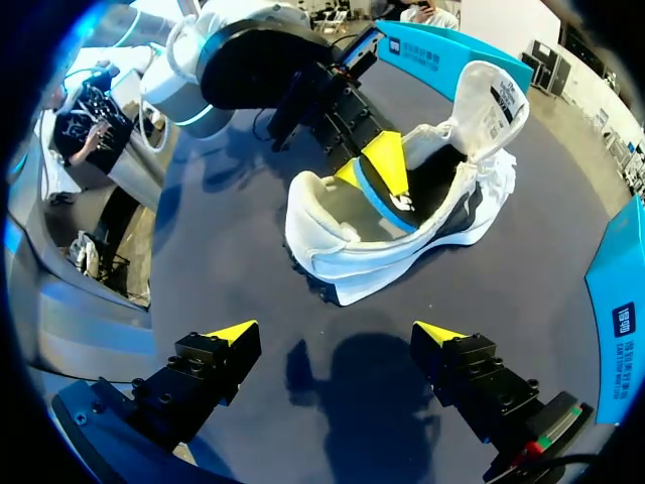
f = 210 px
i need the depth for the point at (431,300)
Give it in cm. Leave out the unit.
18.9
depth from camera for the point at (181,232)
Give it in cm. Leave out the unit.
26.4
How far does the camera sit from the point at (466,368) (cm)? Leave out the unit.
5.8
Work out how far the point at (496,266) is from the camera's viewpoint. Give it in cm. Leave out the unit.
19.0
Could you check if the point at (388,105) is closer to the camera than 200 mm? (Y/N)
N
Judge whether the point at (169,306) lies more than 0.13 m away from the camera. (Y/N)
Y
